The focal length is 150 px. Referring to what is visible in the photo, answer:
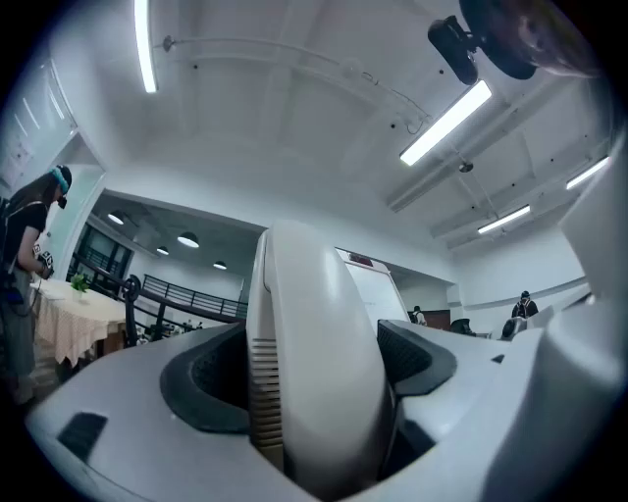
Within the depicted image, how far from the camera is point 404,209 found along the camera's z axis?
10.137ft

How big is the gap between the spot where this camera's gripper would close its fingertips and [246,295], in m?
7.23

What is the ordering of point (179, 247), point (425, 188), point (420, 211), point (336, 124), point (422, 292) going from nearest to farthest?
point (336, 124)
point (425, 188)
point (420, 211)
point (422, 292)
point (179, 247)

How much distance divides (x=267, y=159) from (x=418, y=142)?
7.287 feet

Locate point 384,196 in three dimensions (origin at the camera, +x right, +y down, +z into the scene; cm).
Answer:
(149.3, -115.0, 291.5)

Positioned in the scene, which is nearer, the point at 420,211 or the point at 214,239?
the point at 420,211

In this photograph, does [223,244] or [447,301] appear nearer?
[447,301]

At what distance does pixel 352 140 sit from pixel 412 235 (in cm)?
236.0

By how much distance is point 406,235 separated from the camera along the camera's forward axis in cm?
290.6

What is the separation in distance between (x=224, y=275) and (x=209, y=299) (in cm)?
128.4

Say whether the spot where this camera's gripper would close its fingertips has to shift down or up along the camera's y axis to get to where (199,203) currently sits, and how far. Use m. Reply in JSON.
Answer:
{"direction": "up", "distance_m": 0.679}

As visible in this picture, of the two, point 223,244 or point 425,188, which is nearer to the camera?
point 425,188

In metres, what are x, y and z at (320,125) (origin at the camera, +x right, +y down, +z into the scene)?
(0.088, -1.958, 1.910)

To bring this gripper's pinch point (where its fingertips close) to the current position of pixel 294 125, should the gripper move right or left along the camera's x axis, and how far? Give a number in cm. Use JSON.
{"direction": "left", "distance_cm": 32.5}

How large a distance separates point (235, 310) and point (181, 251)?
12.260ft

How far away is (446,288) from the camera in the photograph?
3577 millimetres

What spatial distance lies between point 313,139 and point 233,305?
6.83 metres

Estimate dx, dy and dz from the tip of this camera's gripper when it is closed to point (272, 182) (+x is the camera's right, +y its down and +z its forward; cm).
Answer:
(-66.8, -110.1, 203.4)

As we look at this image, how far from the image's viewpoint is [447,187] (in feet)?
7.56

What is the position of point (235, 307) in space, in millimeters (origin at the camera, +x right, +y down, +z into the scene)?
(-3542, 2598, 5966)

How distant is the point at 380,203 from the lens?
2875 millimetres

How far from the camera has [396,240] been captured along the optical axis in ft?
8.98

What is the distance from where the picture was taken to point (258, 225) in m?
1.85

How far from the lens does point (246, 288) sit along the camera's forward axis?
6.41m

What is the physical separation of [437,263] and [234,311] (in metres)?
7.64

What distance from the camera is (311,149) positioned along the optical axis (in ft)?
7.63

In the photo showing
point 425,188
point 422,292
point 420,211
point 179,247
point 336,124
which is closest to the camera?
point 336,124
